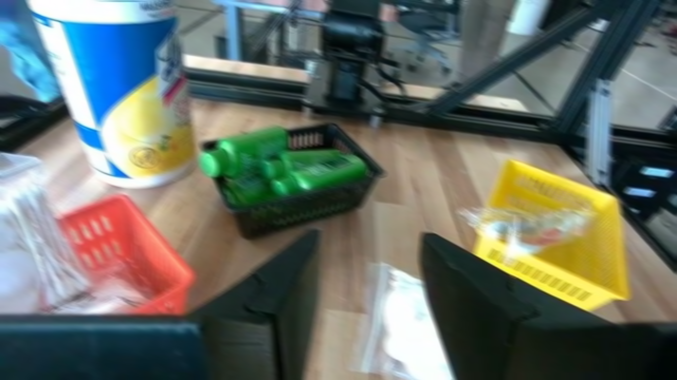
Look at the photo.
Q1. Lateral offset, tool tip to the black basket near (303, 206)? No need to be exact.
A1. left by 5 centimetres

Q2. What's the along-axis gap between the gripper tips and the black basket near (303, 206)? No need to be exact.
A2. about 20 centimetres

